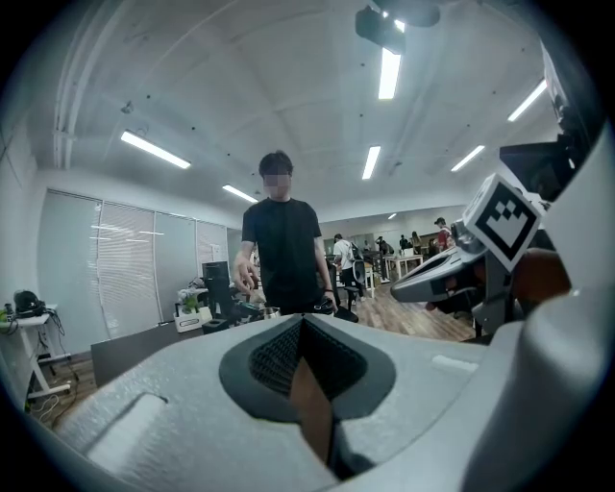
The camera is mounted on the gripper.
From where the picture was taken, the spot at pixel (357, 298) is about 11 feet away.
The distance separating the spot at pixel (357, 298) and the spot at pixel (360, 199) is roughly 10 feet.
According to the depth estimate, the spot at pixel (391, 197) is 13 feet from the camera.
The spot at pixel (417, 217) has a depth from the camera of 14 feet.
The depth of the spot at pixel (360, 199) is 14 feet.
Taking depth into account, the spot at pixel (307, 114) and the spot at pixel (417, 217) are 15 feet apart.
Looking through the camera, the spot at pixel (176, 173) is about 9 feet away.
